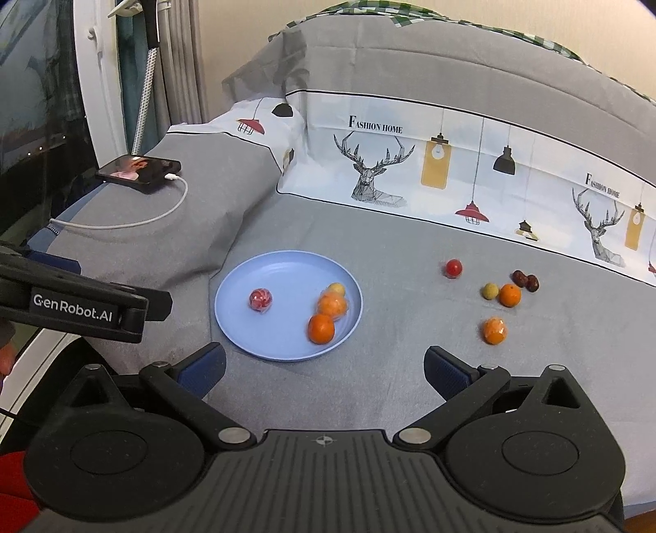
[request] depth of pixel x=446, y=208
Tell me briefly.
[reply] Along the camera's viewing axis, pixel x=446, y=208 is 64.1 cm out.
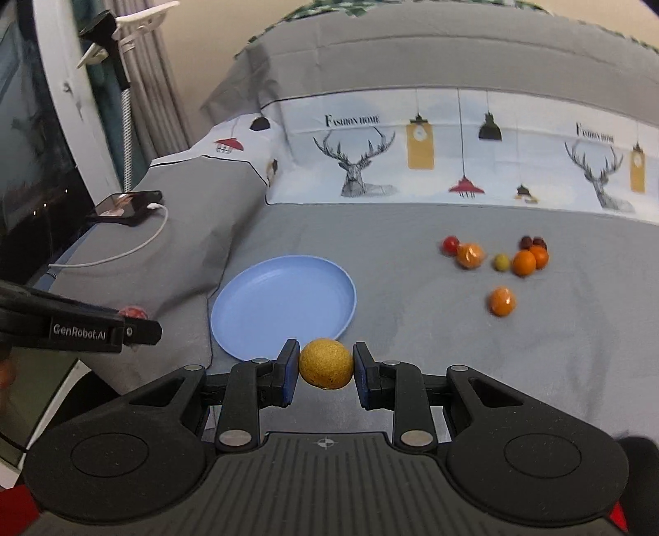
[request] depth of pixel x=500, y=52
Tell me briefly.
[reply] Along the camera's viewing axis, pixel x=500, y=52 is 47.2 cm out.
